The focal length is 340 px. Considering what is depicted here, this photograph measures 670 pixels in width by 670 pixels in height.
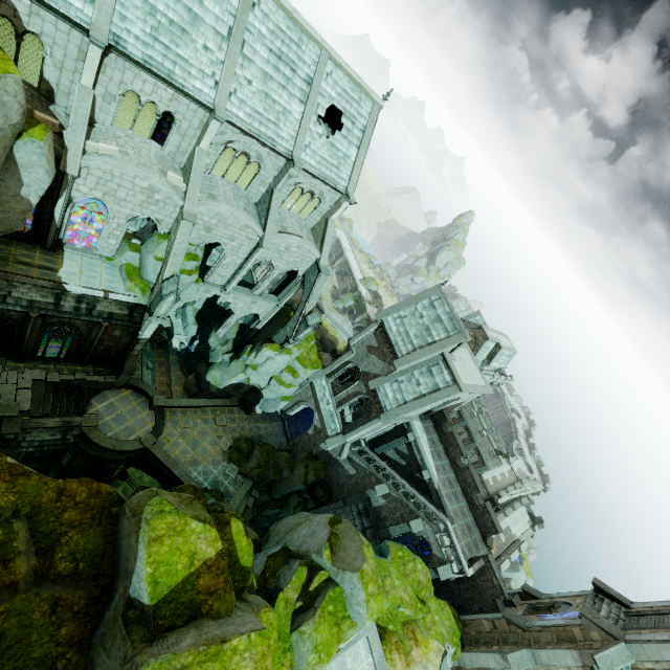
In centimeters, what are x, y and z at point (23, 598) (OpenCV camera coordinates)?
(-785, 664, 845)

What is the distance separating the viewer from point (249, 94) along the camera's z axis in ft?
69.2

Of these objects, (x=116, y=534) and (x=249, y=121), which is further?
(x=249, y=121)

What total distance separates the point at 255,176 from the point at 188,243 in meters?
6.98

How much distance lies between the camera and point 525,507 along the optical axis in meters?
45.7

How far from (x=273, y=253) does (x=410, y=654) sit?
1077 inches

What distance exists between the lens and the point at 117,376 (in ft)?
86.8

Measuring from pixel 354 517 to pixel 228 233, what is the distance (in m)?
25.4

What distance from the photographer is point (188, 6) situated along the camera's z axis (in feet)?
58.5

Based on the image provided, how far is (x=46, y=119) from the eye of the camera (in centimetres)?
1619

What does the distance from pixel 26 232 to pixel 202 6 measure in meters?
16.3

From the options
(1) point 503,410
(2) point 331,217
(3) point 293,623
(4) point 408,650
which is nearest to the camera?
(3) point 293,623

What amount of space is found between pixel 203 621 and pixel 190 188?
21338mm

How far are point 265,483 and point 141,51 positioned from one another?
31.9m

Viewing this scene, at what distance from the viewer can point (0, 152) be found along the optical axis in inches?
470

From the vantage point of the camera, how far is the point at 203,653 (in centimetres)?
778

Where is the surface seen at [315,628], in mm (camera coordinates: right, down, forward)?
(-815, 12361, 14102)

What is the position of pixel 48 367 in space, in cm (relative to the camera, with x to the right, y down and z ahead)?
(-2041, 235, 2388)

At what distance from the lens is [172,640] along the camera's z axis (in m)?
8.24

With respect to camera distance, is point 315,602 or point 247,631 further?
point 315,602

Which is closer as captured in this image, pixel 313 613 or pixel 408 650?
pixel 313 613

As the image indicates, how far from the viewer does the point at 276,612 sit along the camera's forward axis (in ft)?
46.5

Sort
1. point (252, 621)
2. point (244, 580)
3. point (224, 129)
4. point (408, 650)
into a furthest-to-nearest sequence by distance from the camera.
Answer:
point (224, 129)
point (408, 650)
point (244, 580)
point (252, 621)
